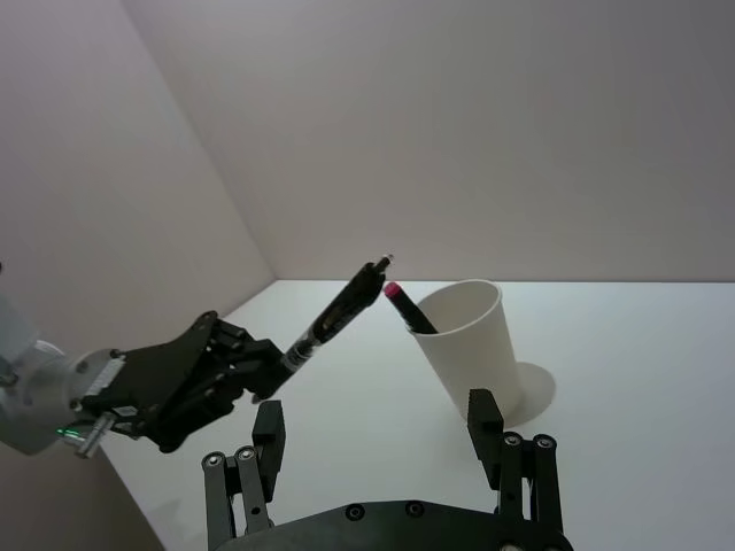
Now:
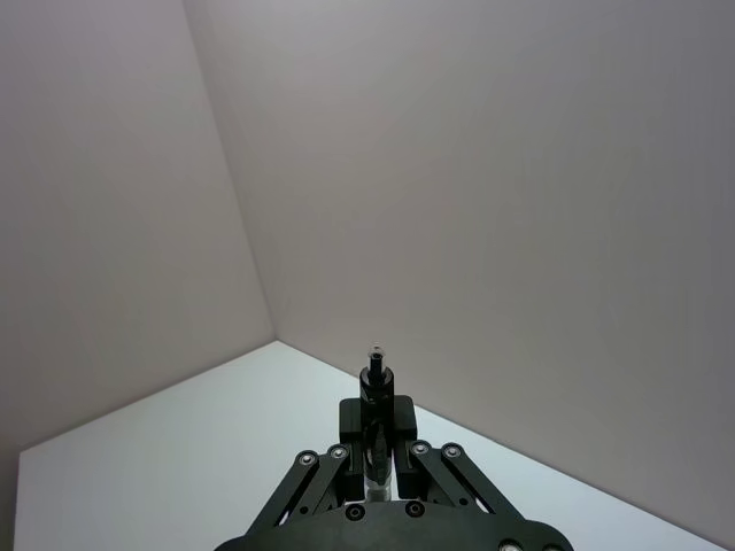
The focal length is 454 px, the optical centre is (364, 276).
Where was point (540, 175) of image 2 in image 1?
[456, 35]
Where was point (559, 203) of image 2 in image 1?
[476, 54]
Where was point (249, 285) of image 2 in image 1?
[240, 235]
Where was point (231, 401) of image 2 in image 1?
[253, 328]
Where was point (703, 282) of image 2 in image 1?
[588, 76]
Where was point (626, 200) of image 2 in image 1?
[521, 32]
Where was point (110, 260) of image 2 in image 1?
[112, 234]
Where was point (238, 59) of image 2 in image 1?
[178, 22]
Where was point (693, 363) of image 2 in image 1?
[598, 144]
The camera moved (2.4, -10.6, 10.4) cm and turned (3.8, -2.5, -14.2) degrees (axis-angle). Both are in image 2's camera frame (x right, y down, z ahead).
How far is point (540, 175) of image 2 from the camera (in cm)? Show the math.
Same point in image 1: (456, 35)
Lens distortion: small
Without the rotation = (456, 35) rotated by (-3.8, 2.5, 14.2) degrees = (525, 101)
Shift in y = 101 - 175 = -74 px
Pixels from centre = 101 - 276 = -175 px
Depth = (focal length * move down - pixels from centre * move ahead) / shift = (454 * (-10.6) - (-175) * 10.4) / (-74) = (-4812.4 - (-1820)) / (-74) = -2992.4 / (-74) = 40.4 cm
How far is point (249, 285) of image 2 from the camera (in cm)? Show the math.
Same point in image 1: (240, 235)
Lens distortion: small
Without the rotation = (240, 235) rotated by (-3.8, 2.5, 14.2) degrees = (271, 239)
Shift in y = 239 - 285 = -46 px
Pixels from centre = 239 - 276 = -37 px
Depth = (focal length * move down - pixels from centre * move ahead) / shift = (454 * (-10.6) - (-37) * 10.4) / (-46) = (-4812.4 - (-384.8)) / (-46) = -4427.6 / (-46) = 96.3 cm
